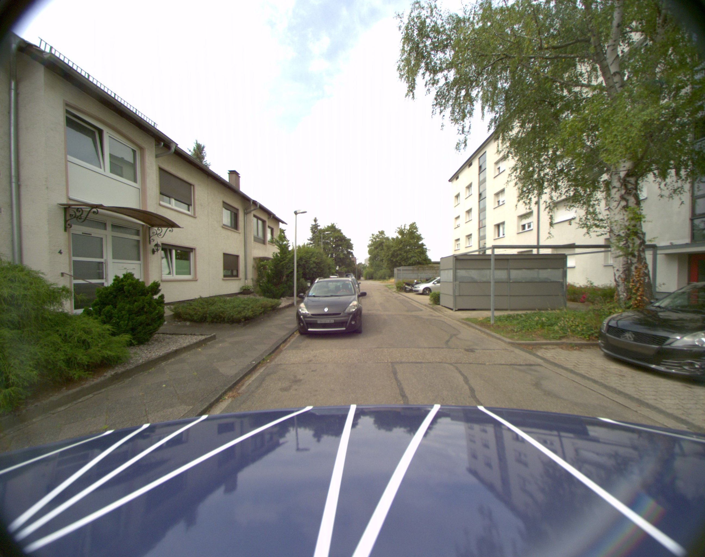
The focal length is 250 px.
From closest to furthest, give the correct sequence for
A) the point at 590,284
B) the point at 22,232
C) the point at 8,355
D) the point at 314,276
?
the point at 8,355, the point at 22,232, the point at 590,284, the point at 314,276

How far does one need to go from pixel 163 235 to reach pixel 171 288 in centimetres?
198

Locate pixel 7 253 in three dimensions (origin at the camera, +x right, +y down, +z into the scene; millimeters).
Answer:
(-7129, -561, 5091)

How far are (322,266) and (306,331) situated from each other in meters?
20.2

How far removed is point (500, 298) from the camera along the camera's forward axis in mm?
9941

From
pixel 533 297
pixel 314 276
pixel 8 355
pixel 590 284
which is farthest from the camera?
pixel 314 276

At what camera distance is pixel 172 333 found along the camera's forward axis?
21.1ft

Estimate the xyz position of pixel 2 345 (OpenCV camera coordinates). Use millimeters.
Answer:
(-3610, 656, 2546)

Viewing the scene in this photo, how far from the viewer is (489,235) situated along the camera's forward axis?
23040mm

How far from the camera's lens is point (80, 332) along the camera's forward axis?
341 centimetres

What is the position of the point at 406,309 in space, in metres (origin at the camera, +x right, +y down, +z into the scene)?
(2.54, 1.38, 11.98)

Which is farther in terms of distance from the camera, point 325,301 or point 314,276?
point 314,276

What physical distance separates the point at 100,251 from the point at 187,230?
3074 mm

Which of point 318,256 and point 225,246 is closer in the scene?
point 225,246

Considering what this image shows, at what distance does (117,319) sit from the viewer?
4187 millimetres

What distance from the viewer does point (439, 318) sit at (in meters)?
9.75

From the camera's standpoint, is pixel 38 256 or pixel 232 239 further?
pixel 232 239

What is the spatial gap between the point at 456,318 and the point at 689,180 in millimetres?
7717

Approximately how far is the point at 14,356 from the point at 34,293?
819 millimetres

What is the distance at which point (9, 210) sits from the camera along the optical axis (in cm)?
508

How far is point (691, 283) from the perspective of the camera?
926cm

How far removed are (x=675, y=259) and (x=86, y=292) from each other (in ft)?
60.6

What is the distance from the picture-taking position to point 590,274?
510 inches
